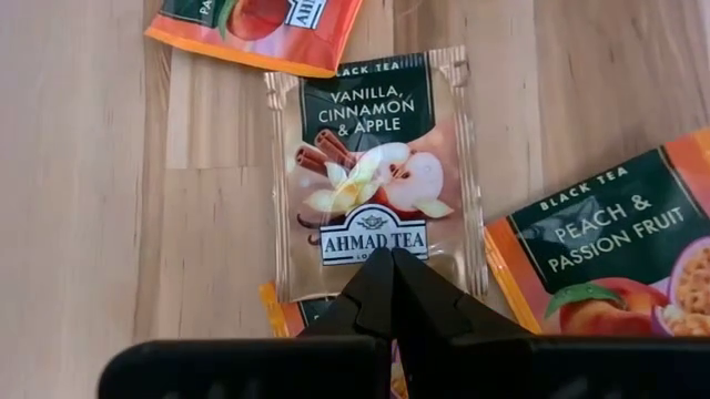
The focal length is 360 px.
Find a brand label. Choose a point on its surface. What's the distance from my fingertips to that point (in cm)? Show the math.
Where the fingertips would meet: at (396, 260), depth ≈ 10.9 cm
Brand label: at (372, 239), depth ≈ 9.6 cm
Ahead = object depth − fingertip depth = 9.6 − 10.9 = -1.3 cm
Right of the fingertips ≈ -0.8 cm
Down from the fingertips ≈ -0.8 cm
Straight-line distance = √(ahead² + right² + down²) = √((-1.3)² + (-0.8)² + (-0.8)²) = 1.7 cm
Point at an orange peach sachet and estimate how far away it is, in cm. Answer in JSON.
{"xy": [621, 255], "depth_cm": 8.3}
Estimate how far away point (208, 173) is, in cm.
10.9
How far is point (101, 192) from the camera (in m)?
0.116
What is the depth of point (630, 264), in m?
0.083
